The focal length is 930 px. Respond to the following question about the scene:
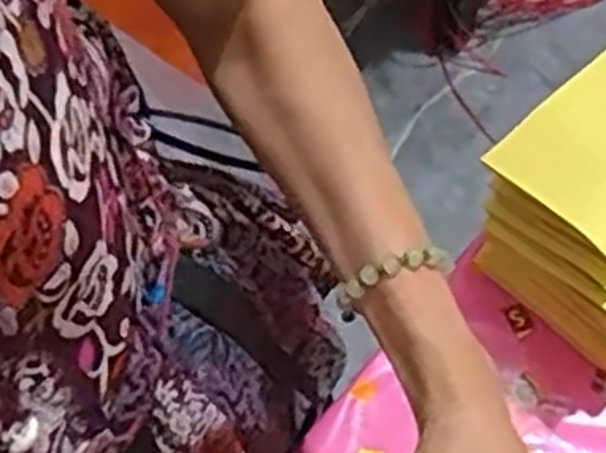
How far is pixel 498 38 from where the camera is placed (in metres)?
1.600

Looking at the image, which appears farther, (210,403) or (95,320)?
(210,403)

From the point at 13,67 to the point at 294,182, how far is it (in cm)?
18.8

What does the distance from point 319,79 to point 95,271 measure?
5.85 inches

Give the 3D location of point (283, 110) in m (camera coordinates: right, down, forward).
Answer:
(-0.009, -0.053, 0.418)

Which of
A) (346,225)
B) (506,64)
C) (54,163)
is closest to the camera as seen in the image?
(54,163)

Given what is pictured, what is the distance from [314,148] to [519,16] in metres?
1.299

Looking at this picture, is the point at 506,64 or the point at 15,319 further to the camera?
the point at 506,64

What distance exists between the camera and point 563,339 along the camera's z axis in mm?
631

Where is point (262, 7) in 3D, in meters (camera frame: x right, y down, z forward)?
(-0.018, -0.098, 0.413)

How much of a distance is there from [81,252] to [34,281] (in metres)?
0.023

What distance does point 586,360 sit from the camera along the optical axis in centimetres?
62.4

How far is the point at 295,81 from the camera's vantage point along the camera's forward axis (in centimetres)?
41.3

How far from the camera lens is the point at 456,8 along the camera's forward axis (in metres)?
1.554

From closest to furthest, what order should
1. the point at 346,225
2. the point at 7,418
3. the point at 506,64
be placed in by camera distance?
the point at 7,418, the point at 346,225, the point at 506,64

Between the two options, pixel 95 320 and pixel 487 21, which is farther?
pixel 487 21

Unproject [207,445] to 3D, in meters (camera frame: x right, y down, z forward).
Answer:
(-0.047, 0.108, 0.466)

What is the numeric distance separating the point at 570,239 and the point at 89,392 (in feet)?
1.002

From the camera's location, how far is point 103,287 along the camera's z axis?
324 millimetres

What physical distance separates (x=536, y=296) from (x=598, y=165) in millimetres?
120

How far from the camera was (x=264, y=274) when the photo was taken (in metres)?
0.519

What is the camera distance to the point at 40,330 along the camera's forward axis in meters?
0.304

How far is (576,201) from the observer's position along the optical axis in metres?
0.520
